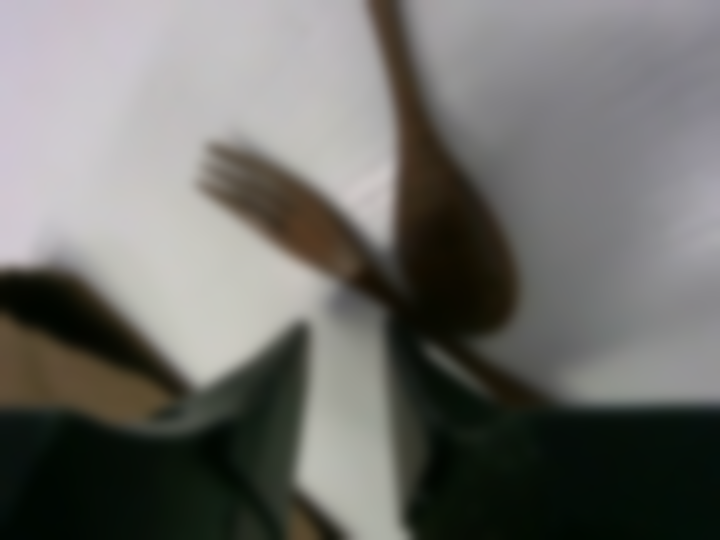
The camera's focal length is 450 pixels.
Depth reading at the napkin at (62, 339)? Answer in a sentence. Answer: From the look of it, the napkin at (62, 339) is 21.2 cm from the camera.
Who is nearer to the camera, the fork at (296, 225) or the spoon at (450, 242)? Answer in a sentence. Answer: Comparing how far the fork at (296, 225) and the spoon at (450, 242) are from the camera, the nearer is the spoon.
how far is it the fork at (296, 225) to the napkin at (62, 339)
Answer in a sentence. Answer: A string stretched from the fork at (296, 225) to the napkin at (62, 339) would measure 14.8 cm.
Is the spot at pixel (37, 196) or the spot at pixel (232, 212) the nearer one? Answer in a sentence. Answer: Between the spot at pixel (232, 212) and the spot at pixel (37, 196), the nearer to the camera turns out to be the spot at pixel (232, 212).
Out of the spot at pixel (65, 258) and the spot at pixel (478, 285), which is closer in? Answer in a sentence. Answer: Measured from the camera, the closer of the spot at pixel (65, 258) and the spot at pixel (478, 285) is the spot at pixel (478, 285).
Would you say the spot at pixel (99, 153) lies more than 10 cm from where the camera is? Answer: yep
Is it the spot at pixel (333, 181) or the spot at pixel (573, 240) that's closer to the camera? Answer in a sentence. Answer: Between the spot at pixel (573, 240) and the spot at pixel (333, 181), the nearer to the camera turns out to be the spot at pixel (573, 240).
